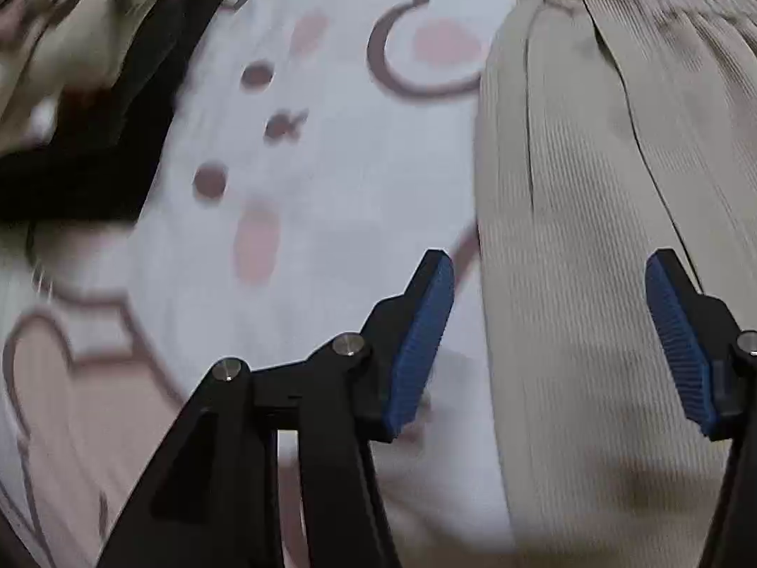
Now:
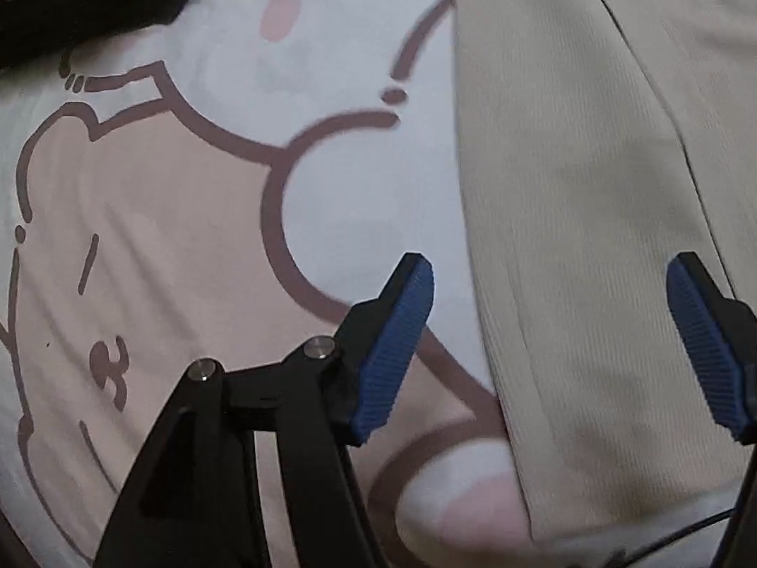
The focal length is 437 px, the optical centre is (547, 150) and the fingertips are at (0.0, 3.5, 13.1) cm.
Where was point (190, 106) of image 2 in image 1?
[168, 370]
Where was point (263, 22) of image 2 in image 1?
[235, 252]
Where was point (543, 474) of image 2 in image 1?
out of view
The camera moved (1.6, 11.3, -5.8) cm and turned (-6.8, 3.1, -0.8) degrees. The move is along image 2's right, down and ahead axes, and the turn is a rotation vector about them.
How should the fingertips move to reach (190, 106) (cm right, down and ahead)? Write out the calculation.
Same point in image 1: (168, 370)
Lens distortion: too large to triangulate
Depth by eye ~ 19.7 cm
Right of the camera ~ -21.6 cm
Down from the camera ~ -2.7 cm
Offset = (right, down, depth) - fingertips = (-21.6, -2.7, 19.7) - (0.0, 3.5, 13.1) = (-21.6, -6.2, 6.6) cm
Between the fingers? no
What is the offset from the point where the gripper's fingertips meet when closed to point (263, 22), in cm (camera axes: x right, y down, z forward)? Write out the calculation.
Same point in image 1: (235, 252)
Lens distortion: too large to triangulate
Depth by eye ~ 23.6 cm
Right of the camera ~ -18.9 cm
Down from the camera ~ -8.5 cm
Offset = (right, down, depth) - fingertips = (-18.9, -8.5, 23.6) - (0.0, 3.5, 13.1) = (-18.9, -12.0, 10.5) cm
Between the fingers? no
